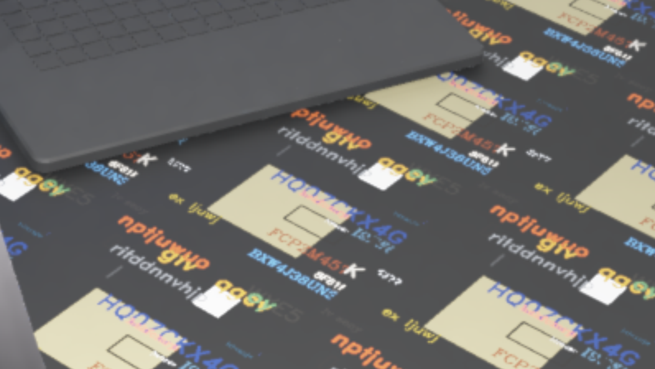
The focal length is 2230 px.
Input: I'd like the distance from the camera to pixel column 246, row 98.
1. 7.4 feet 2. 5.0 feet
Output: 2. 5.0 feet
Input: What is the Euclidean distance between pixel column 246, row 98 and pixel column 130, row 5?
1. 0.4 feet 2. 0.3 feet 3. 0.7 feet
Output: 1. 0.4 feet
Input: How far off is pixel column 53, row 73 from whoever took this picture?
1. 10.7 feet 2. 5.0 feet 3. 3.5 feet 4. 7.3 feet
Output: 2. 5.0 feet
